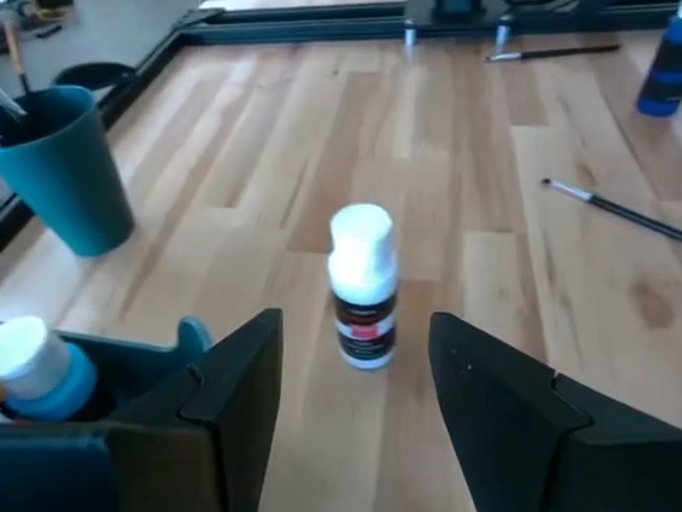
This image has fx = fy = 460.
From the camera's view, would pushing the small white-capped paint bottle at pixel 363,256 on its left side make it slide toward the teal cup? no
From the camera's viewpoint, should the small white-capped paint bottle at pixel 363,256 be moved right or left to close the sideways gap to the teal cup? left
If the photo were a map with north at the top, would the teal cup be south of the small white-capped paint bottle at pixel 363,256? no
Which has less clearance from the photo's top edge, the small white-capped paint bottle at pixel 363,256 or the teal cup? the teal cup
